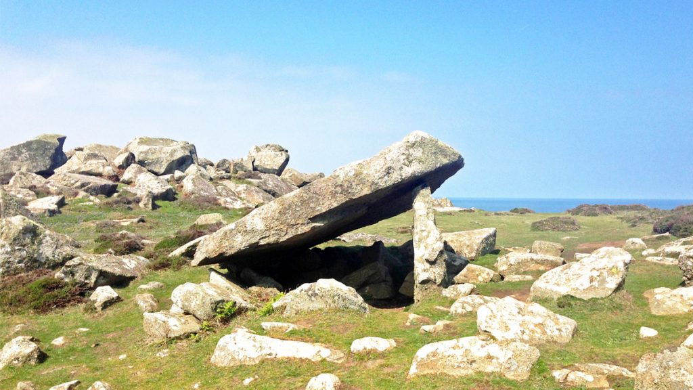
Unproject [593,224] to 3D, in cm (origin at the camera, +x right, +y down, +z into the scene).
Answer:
(2516, 299, 4650)

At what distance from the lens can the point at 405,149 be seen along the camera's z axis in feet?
63.0

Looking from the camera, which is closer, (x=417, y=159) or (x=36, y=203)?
(x=417, y=159)

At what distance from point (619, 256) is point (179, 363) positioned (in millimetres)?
15618

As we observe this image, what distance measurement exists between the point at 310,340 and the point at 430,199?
9.50 meters

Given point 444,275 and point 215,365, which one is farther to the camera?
point 444,275

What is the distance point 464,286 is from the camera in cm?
1817

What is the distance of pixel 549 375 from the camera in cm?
987

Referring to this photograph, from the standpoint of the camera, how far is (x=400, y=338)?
44.1ft

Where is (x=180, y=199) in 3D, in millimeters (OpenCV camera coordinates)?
(-18497, 490, 50906)

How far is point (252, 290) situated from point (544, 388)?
12862mm

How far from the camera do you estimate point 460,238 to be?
1083 inches

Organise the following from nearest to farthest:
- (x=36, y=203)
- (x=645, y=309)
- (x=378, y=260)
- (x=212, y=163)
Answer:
(x=645, y=309), (x=378, y=260), (x=36, y=203), (x=212, y=163)

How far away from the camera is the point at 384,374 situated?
431 inches

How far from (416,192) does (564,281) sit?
23.6ft

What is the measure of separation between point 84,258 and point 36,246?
267 centimetres

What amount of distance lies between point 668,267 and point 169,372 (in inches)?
824

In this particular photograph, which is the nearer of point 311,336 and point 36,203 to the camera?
point 311,336

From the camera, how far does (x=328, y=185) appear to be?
63.1 ft

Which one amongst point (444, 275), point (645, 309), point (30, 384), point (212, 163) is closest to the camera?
point (30, 384)

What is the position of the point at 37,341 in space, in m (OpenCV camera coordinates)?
(-10.70, 5.07, 15.84)

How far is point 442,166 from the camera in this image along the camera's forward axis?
796 inches

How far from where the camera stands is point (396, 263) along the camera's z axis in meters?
24.9
